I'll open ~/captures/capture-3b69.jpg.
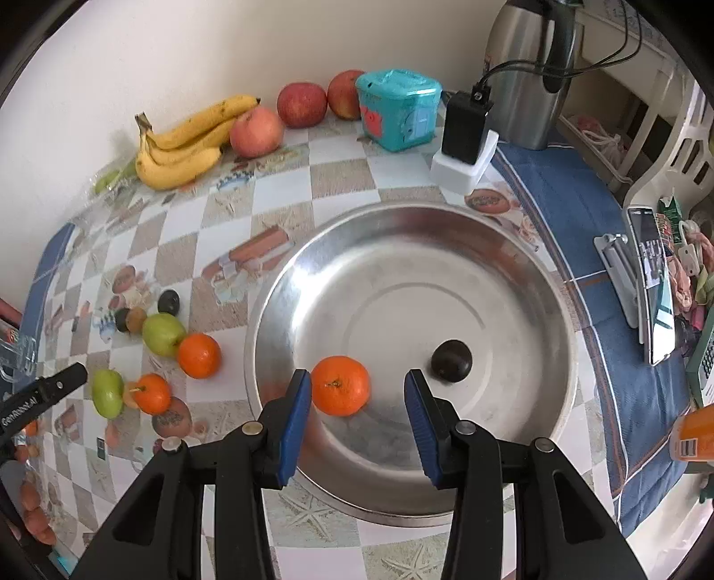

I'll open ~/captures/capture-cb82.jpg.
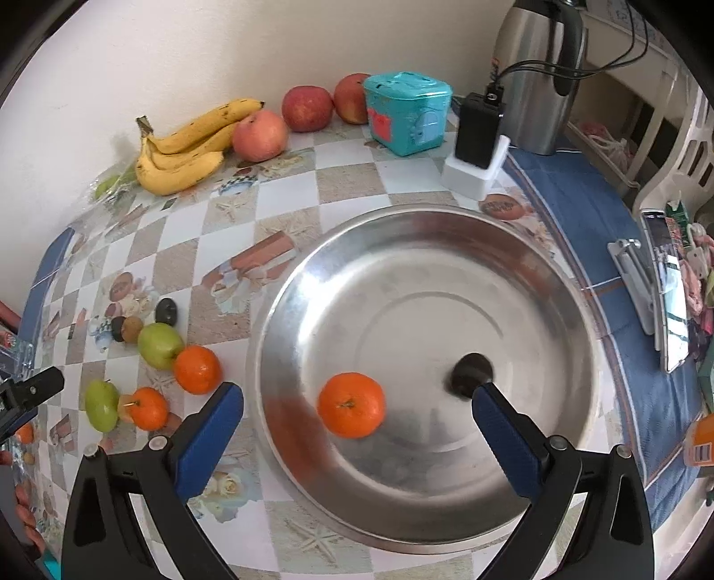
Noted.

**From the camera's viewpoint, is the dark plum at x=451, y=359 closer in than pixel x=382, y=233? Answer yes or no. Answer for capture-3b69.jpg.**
yes

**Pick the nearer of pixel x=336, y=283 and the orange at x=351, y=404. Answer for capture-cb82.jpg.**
the orange at x=351, y=404

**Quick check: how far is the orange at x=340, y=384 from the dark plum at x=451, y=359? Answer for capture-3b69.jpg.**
~2.9 inches

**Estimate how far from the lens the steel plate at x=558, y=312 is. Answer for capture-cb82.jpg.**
~6.4 inches

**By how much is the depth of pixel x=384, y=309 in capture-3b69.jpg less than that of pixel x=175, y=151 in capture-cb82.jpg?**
3.6 inches

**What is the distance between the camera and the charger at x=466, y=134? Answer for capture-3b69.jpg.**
~7.8 inches

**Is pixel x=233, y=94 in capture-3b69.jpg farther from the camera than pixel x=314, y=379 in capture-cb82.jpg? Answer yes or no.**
yes

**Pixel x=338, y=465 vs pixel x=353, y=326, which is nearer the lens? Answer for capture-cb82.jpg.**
pixel x=338, y=465

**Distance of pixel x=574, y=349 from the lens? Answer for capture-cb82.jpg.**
~5.8 inches

